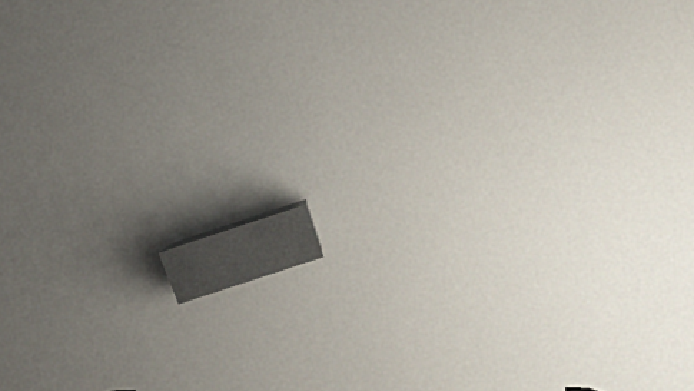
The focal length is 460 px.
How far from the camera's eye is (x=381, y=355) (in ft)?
0.753

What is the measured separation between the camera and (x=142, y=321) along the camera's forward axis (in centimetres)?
21.7

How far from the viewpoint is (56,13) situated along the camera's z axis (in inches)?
7.82

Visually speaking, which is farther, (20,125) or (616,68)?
(616,68)

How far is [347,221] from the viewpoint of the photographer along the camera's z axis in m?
0.221

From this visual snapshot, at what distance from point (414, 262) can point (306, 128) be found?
0.082 meters

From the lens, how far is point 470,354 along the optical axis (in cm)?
23.4

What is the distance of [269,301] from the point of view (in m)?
0.221

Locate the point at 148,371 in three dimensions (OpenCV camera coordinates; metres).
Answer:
(-0.098, 0.087, 0.220)

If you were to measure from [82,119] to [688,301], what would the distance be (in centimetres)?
30.5

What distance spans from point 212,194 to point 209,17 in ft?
0.259

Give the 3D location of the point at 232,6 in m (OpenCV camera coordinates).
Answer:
(-0.051, -0.084, 0.205)

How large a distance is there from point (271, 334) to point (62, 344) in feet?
0.333

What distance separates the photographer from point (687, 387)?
0.807 feet

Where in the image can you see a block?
(242, 251)

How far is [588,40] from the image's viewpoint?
0.728 feet
